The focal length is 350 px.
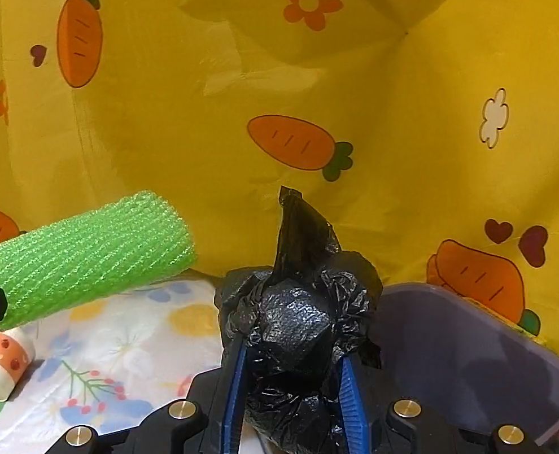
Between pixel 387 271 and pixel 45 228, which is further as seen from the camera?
pixel 387 271

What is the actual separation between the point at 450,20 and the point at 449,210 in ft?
0.864

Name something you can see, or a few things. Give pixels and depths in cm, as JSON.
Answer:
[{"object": "grey-purple plastic bin", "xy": [474, 359], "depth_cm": 28.4}]

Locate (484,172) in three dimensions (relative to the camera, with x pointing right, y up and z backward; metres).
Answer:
(0.239, 0.069, -0.356)

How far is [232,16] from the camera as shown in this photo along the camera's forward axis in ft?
1.501

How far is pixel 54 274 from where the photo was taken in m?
0.141

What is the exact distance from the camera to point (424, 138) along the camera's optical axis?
0.468 metres

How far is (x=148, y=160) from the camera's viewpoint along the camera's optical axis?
45.9 cm

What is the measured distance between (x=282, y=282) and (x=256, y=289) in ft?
0.038

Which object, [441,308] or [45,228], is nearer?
[45,228]

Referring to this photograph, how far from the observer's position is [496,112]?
1.084 ft

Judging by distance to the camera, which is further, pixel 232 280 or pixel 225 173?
pixel 225 173

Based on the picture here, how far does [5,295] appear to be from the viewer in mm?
126

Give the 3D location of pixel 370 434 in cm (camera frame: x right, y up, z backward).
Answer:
(2.0, -4.6, -6.7)

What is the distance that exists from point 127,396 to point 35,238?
0.735 ft

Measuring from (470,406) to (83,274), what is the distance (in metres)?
0.355

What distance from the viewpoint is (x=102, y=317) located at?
426 millimetres

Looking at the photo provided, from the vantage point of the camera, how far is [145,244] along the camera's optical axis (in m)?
0.174
